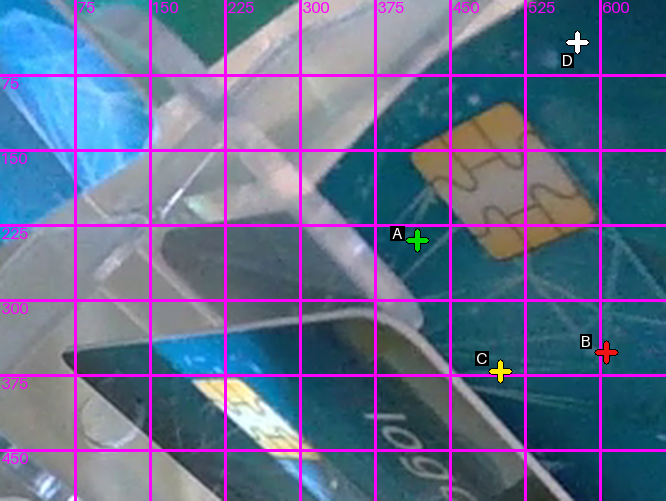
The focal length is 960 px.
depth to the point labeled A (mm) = 76
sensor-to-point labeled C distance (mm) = 83
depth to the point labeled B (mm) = 78
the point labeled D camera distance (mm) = 61
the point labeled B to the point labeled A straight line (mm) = 18
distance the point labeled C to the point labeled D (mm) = 32
